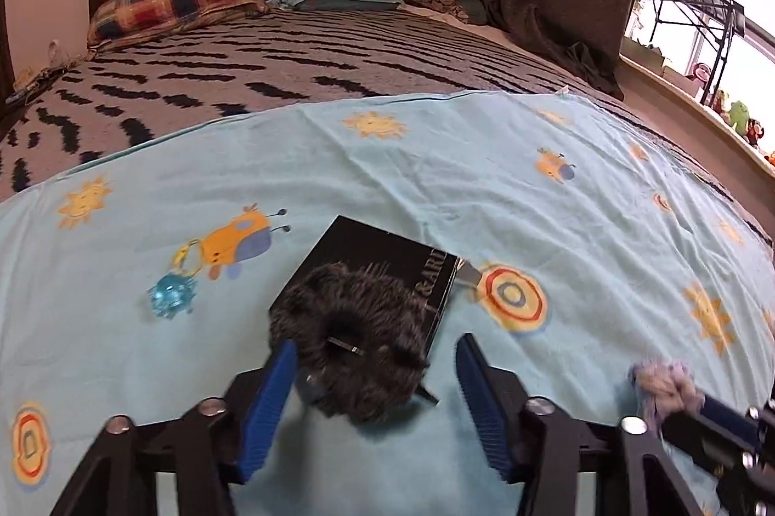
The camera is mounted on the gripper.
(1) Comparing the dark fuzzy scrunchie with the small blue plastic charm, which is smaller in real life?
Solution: the small blue plastic charm
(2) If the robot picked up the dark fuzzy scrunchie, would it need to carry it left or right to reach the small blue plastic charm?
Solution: left
